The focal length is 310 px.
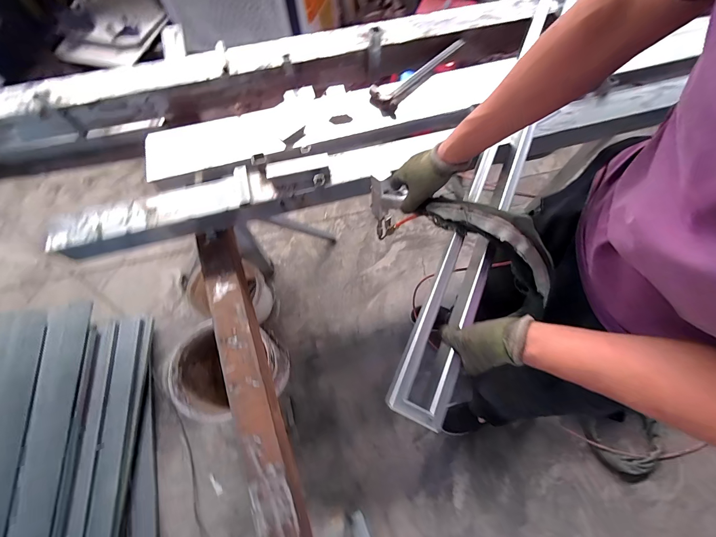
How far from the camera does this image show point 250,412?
655mm

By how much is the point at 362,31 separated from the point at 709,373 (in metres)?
1.039

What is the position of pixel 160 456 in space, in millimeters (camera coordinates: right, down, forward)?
(-757, 722, 1206)

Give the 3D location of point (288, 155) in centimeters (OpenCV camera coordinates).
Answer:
(-17.9, -29.1, 81.0)

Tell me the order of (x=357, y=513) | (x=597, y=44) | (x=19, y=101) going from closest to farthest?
(x=597, y=44) < (x=19, y=101) < (x=357, y=513)

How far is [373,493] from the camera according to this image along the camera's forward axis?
113.1cm

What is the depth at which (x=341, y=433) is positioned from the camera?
120.7 centimetres

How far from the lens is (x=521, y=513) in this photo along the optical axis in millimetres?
1106

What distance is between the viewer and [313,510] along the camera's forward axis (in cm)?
106.5

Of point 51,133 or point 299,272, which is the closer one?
point 51,133

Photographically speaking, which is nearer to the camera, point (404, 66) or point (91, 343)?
point (404, 66)

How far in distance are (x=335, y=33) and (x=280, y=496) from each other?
3.778 feet

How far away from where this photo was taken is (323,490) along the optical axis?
110.3 cm

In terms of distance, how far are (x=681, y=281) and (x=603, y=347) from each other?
0.122 m

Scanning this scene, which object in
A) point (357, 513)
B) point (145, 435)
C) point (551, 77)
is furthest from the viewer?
point (145, 435)

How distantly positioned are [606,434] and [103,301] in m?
2.058

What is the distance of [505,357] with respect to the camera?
1.472ft

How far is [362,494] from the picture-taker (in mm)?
1122

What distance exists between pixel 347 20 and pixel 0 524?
10.334 ft

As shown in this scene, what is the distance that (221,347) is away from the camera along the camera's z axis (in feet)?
2.308

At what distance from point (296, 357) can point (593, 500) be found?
118.9 cm

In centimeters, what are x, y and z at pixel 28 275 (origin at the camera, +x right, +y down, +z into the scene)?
(-149.2, 3.5, 142.2)

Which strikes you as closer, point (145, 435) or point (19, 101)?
point (19, 101)
